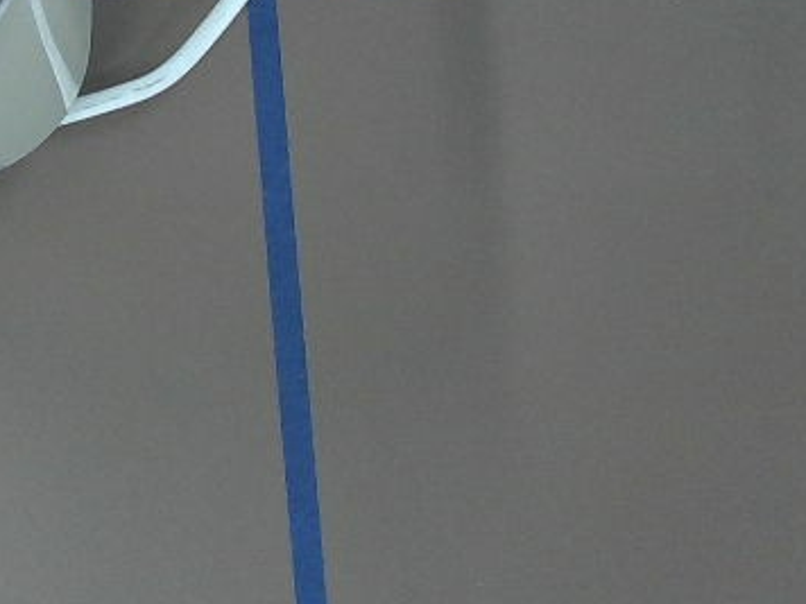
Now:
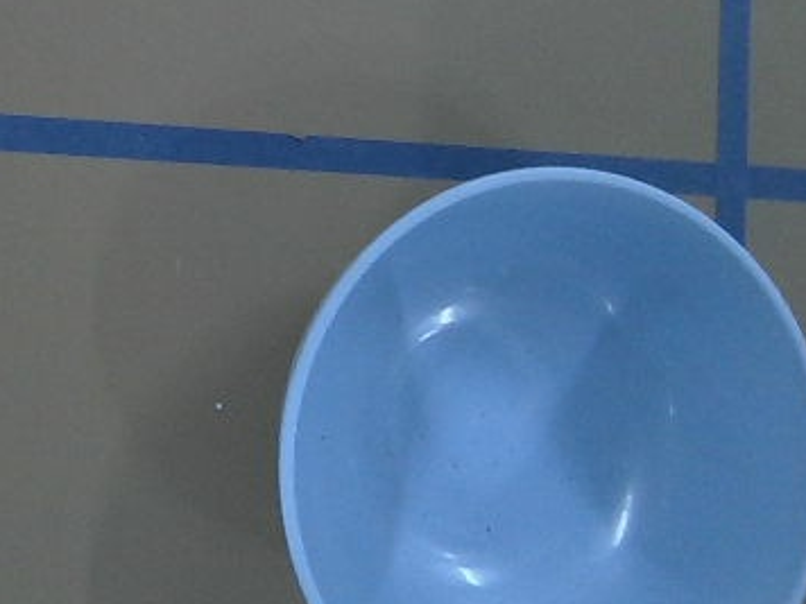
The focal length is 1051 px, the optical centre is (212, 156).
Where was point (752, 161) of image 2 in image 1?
out of view
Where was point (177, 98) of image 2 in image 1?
out of view
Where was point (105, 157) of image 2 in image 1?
out of view
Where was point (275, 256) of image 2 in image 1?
out of view
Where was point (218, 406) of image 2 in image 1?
out of view
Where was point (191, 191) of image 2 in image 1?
out of view
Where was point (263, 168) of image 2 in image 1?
out of view
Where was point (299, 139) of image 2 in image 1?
out of view
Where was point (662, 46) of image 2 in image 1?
out of view
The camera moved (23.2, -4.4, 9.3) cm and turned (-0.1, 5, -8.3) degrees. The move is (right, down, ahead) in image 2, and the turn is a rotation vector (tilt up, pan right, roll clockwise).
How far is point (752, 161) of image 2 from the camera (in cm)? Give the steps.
Same point in image 1: out of view, so can't triangulate
Depth ≈ 31.5 cm
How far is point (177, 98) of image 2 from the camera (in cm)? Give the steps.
Same point in image 1: out of view, so can't triangulate
Depth ≈ 28.8 cm
